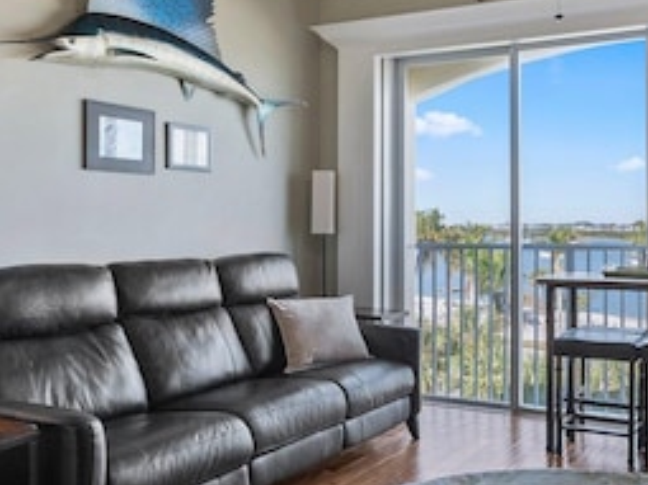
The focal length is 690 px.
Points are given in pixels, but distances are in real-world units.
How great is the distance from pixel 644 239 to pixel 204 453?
2652mm

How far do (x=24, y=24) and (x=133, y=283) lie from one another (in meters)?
1.19

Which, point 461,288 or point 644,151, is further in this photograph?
point 461,288

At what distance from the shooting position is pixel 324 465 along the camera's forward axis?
134 inches

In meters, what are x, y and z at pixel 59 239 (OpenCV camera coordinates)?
(-1.12, -0.02, 3.46)

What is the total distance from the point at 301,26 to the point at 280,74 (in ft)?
1.31

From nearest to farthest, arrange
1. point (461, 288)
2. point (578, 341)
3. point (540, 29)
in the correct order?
point (578, 341)
point (540, 29)
point (461, 288)

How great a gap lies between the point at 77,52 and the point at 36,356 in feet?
4.36

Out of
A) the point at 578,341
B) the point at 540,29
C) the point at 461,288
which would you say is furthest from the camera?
the point at 461,288

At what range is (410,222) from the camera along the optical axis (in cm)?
473

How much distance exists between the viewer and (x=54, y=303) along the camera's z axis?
3039 mm

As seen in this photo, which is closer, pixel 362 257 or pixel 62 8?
pixel 62 8

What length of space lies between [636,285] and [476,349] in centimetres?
161

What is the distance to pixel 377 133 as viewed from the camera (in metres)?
4.60

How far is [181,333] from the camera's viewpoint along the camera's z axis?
3376 millimetres

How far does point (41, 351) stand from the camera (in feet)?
9.60

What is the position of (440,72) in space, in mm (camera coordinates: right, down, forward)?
(813, -1156, 4589)

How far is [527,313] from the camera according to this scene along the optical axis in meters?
4.23

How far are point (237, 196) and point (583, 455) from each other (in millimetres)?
2448

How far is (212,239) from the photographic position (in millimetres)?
4196

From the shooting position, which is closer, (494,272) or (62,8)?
(62,8)

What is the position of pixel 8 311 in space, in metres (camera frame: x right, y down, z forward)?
(-1.11, 0.25, 2.91)

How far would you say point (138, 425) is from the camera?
2.73 metres
